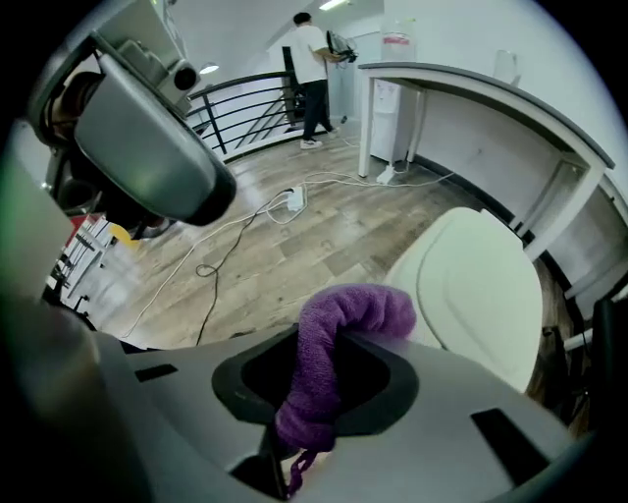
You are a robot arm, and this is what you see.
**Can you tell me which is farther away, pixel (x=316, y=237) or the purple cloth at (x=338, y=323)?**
pixel (x=316, y=237)

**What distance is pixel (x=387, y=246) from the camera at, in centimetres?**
63.9 centimetres

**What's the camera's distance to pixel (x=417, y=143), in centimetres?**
107.2 centimetres

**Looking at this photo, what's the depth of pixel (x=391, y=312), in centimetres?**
10.8 centimetres

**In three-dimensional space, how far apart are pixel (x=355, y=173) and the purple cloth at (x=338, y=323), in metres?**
1.232 metres

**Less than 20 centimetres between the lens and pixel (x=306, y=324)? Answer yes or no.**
yes

